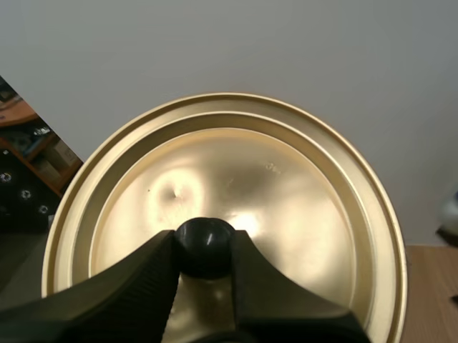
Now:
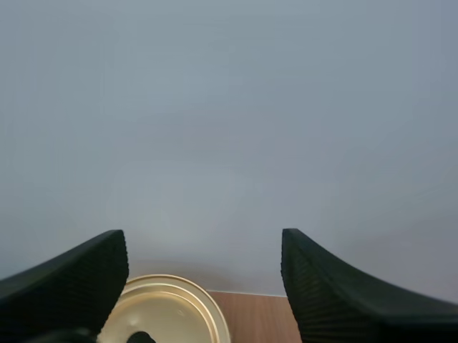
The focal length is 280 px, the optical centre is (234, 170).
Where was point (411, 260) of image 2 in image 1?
out of view
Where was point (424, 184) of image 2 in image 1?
out of view
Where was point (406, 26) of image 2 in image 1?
out of view
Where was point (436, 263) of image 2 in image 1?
out of view
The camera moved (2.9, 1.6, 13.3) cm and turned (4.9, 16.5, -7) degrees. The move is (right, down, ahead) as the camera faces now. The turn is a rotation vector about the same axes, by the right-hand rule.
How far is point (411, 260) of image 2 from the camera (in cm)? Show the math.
Match in image 1: out of view, so can't triangulate
Depth by eye ≈ 31.5 cm
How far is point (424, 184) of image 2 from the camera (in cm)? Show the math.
Match in image 1: out of view, so can't triangulate
Depth by eye ≈ 23.8 cm
